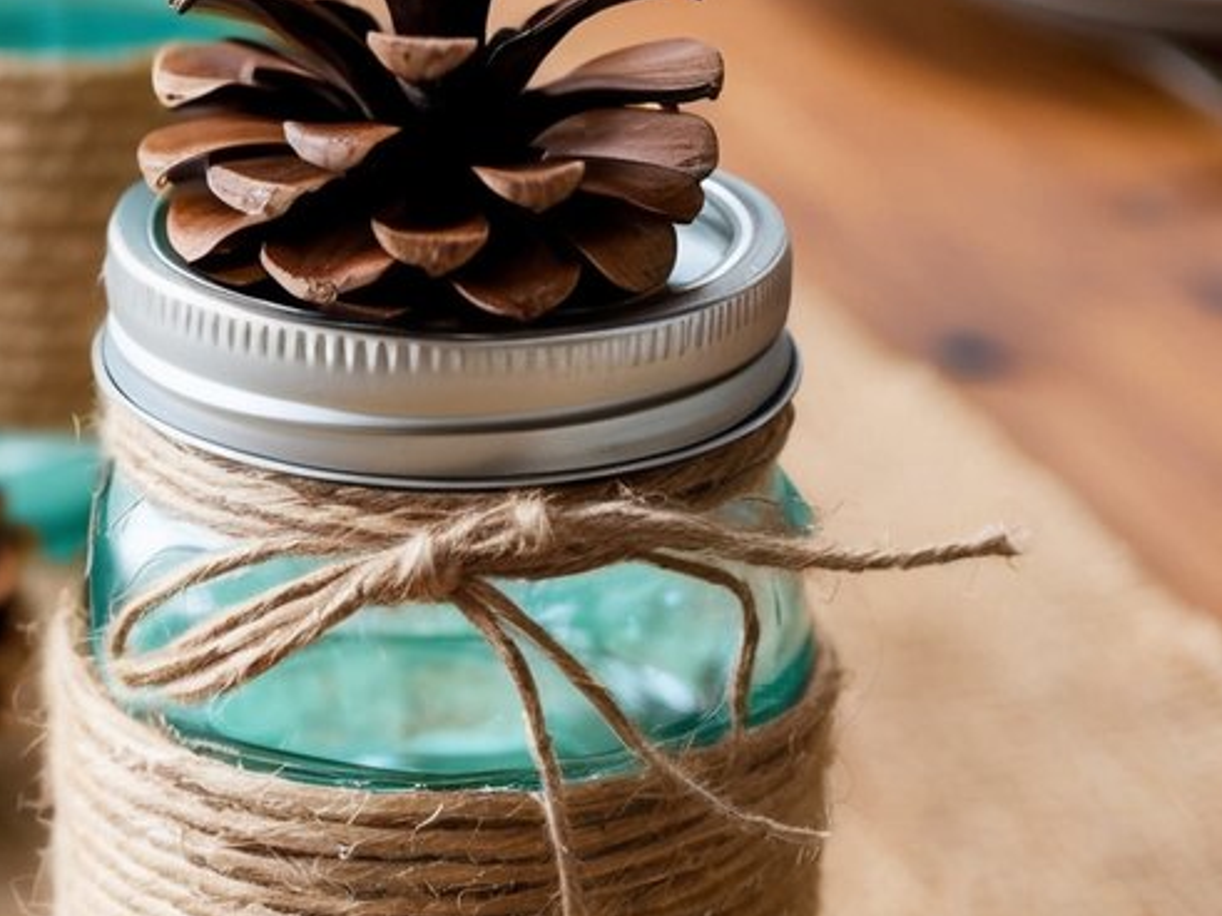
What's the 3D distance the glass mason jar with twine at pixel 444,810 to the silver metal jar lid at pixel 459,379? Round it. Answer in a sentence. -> Between the glass mason jar with twine at pixel 444,810 and the silver metal jar lid at pixel 459,379, the distance is 5 centimeters.
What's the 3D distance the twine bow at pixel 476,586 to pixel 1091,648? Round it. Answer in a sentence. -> Between the twine bow at pixel 476,586 and pixel 1091,648, the distance is 21 centimeters.
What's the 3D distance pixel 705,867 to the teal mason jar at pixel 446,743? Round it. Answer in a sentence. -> Between pixel 705,867 and the teal mason jar at pixel 446,743, the distance is 6 centimeters.
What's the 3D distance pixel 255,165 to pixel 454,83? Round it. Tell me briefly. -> Between pixel 255,165 and pixel 454,83, the distance is 2 centimeters.
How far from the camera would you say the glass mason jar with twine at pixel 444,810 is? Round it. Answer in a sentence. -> Relative to the camera, the glass mason jar with twine at pixel 444,810 sits at a depth of 56 centimeters.
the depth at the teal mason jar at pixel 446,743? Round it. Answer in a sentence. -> The distance from the camera to the teal mason jar at pixel 446,743 is 62 centimeters.
